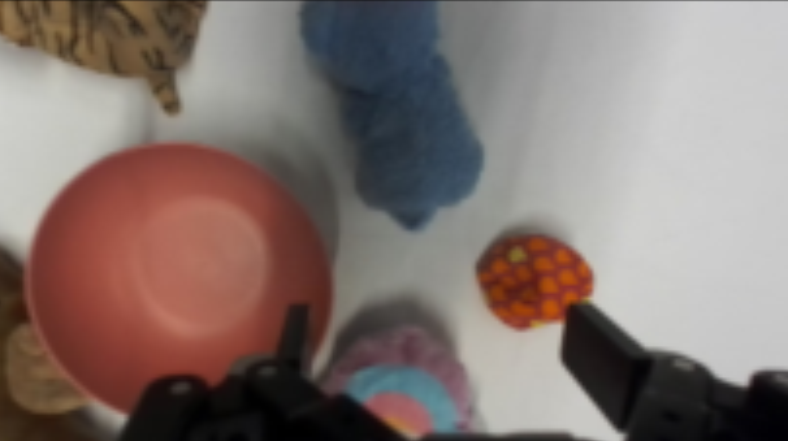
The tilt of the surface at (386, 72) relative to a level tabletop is 44 deg.
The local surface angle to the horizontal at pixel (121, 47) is 55 deg.
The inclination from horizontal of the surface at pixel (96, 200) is 57 deg.
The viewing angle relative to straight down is 14 deg.
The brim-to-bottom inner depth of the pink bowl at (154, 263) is 0.050 metres.
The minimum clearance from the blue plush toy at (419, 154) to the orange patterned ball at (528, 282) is 0.049 metres.
